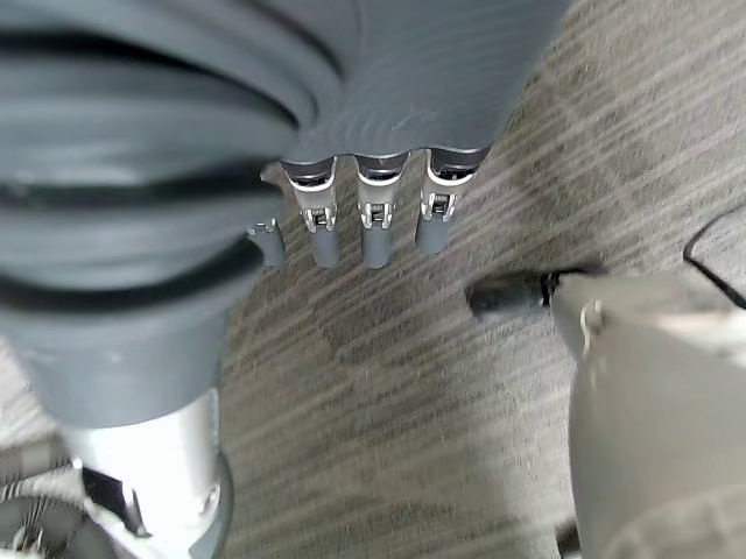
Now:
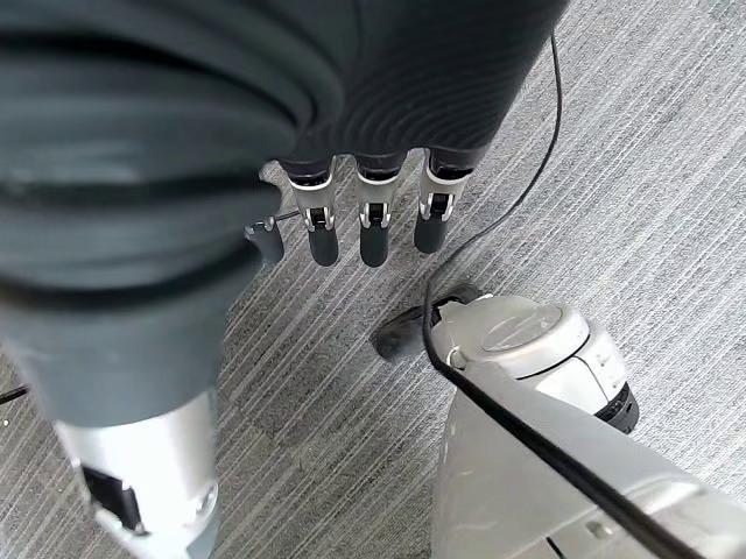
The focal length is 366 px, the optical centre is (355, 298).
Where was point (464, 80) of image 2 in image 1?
on the gripper
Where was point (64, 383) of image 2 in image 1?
on the gripper
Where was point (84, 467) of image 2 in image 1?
on the gripper
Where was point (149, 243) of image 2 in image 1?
on the gripper
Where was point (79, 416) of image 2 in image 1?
on the gripper
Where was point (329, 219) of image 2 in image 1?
on the gripper
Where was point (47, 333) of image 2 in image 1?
on the gripper
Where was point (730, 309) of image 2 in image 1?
out of view
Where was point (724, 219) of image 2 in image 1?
out of view
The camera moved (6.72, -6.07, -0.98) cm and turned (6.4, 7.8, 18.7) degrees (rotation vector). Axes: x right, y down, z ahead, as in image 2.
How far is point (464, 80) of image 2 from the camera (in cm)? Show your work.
In image 1: it moves with the camera, so can't triangulate
Depth ≈ 6.7 cm
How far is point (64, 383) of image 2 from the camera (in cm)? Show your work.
In image 1: it moves with the camera, so can't triangulate
Depth ≈ 4.4 cm
